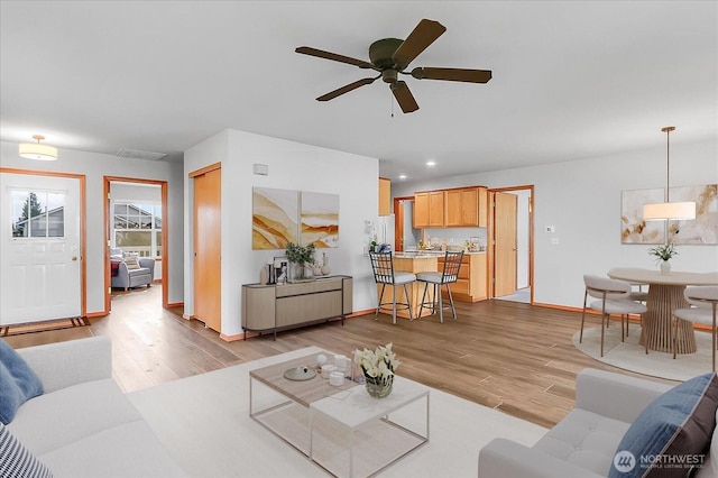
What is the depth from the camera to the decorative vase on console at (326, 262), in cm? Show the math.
Edge pixels: (325, 253), (325, 275)
True size across the line of sight ≈ 32.1 cm
Size in the image = 275 − 253 = 22 px
Focal length ≈ 380 px
Distance = focal length × true size / size in the image = 380 × 32.1 / 22 = 554.5 cm
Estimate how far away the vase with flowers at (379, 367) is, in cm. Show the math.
Edge pixels: (364, 348), (384, 397)
True size across the line of sight ≈ 30.0 cm
Size in the image = √((384 − 364)² + (397 − 348)²) = 53 px
Distance = focal length × true size / size in the image = 380 × 30.0 / 53 = 215.1 cm
